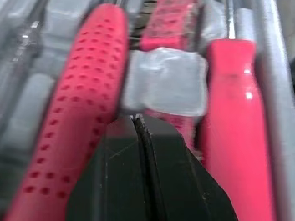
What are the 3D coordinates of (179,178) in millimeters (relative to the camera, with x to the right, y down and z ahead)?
(6, 13, 66)

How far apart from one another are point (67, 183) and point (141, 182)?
34 mm

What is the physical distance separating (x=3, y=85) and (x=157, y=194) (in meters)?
0.073

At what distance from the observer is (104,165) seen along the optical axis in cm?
6.9

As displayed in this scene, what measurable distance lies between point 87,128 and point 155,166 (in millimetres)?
41

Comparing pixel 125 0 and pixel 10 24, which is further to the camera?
pixel 125 0

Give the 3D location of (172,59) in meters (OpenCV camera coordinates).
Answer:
(0.009, -0.020, 0.129)

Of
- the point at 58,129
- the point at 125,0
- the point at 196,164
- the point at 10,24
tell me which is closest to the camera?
the point at 196,164

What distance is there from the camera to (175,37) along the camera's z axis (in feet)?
0.447

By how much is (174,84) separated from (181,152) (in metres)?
0.053

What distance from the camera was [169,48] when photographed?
133 millimetres

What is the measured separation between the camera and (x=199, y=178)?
0.068 metres

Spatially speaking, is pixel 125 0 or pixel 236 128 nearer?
pixel 236 128

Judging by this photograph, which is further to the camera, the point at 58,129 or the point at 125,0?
the point at 125,0

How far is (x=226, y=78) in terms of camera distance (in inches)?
5.11

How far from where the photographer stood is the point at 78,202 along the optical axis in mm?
65

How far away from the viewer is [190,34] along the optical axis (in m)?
0.145

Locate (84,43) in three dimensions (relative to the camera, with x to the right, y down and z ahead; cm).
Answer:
(-2.3, -2.5, 12.2)

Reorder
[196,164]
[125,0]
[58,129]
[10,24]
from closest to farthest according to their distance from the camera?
[196,164], [58,129], [10,24], [125,0]

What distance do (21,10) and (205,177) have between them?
97 millimetres

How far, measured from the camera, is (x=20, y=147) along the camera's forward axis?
0.336 ft

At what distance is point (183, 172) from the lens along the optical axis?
67 millimetres
